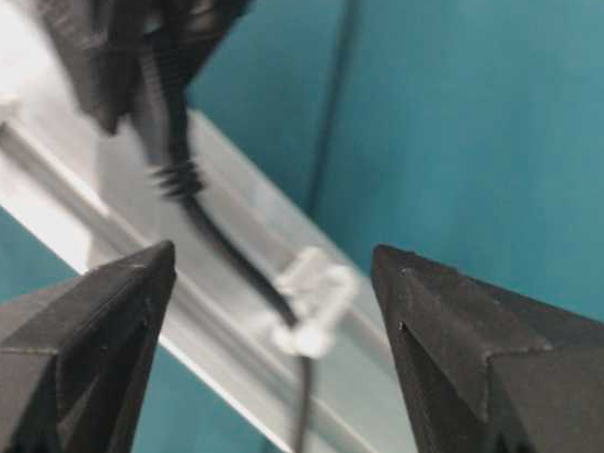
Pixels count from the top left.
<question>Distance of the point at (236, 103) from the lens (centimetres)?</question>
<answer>About 24.7 centimetres.</answer>
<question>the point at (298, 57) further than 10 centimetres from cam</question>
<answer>yep</answer>
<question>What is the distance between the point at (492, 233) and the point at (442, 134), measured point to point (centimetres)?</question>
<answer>Estimated: 4.4 centimetres.</answer>
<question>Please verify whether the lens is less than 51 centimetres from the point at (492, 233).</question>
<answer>yep</answer>
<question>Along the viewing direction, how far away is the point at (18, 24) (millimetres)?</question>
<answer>Depth: 204 millimetres.</answer>
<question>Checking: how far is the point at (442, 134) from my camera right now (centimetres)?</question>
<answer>About 27.1 centimetres.</answer>
